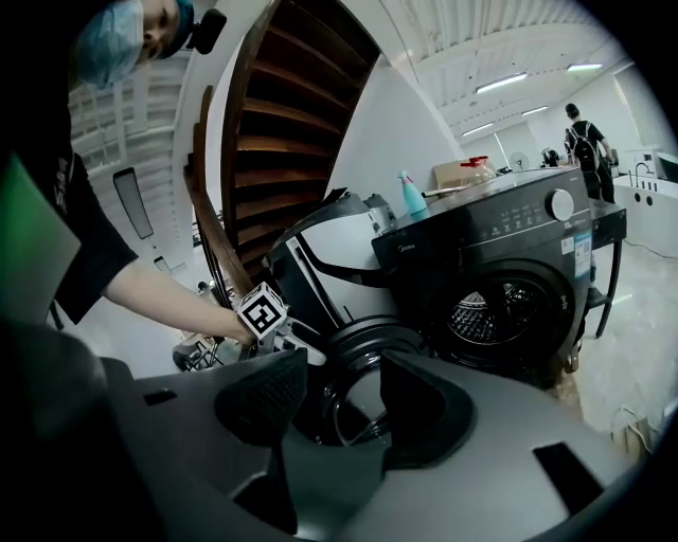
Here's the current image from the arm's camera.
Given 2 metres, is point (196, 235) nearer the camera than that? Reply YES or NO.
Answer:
NO
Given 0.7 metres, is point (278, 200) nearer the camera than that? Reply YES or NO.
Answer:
NO
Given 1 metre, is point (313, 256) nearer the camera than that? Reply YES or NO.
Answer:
YES
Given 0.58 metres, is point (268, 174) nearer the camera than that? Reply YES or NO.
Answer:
NO
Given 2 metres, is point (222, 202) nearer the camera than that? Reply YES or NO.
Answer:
YES
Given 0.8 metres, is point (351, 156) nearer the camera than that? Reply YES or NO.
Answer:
NO
